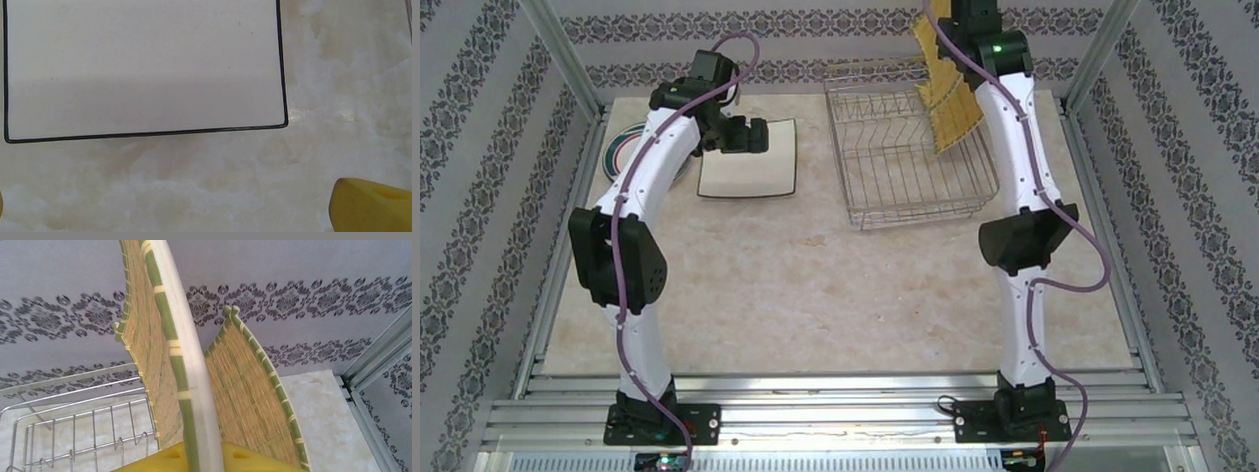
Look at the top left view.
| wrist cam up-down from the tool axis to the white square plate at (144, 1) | 3 millimeters up |
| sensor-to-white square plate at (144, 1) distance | 274 millimeters |
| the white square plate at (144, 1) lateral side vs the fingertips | Left |
